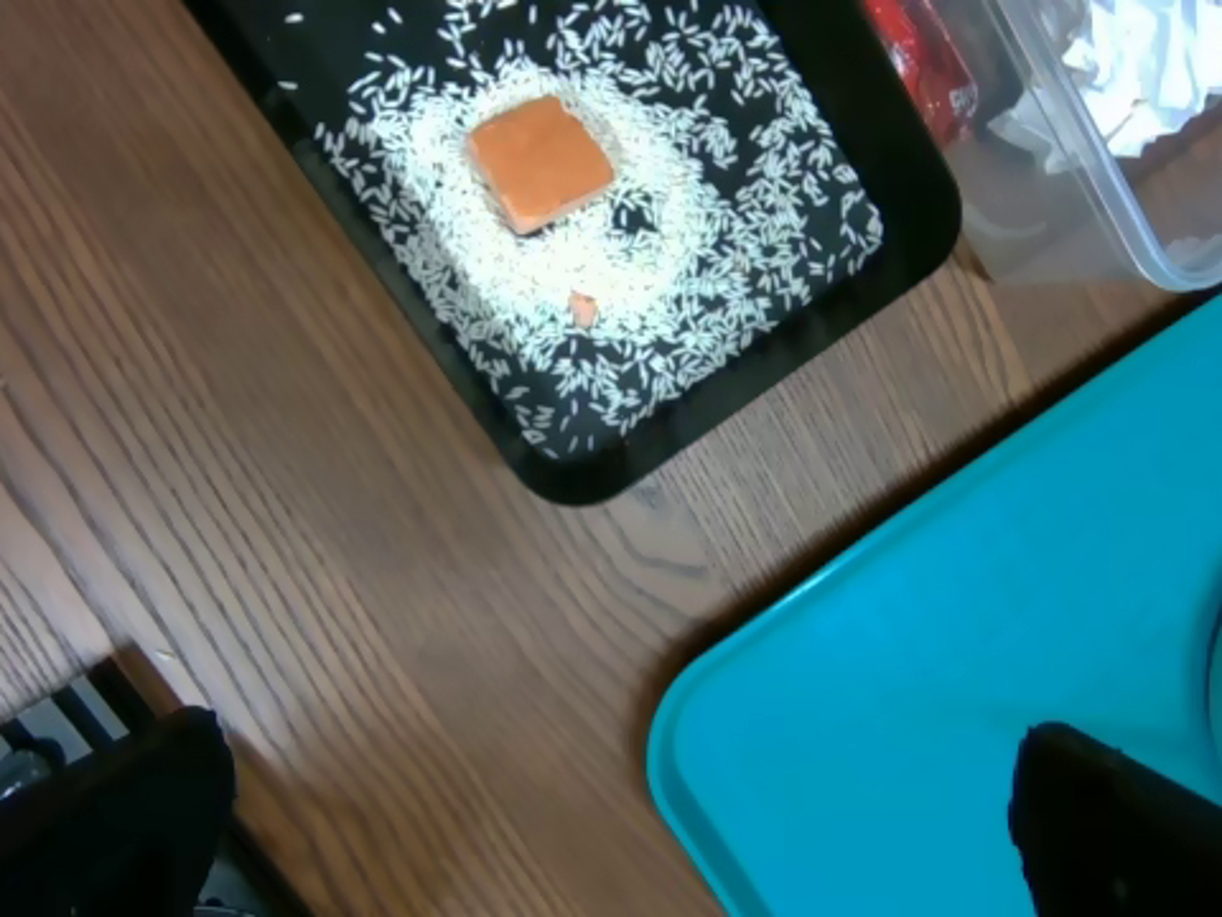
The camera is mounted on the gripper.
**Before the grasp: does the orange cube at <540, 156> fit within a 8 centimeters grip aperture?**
yes

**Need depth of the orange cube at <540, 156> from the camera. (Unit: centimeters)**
The depth is 28.1 centimeters.

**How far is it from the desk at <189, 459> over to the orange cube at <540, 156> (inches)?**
I get 6.5 inches.

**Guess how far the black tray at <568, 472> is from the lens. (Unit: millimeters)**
The black tray at <568, 472> sits about 317 millimeters away.

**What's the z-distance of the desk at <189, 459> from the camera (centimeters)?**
Approximately 29.7 centimeters.

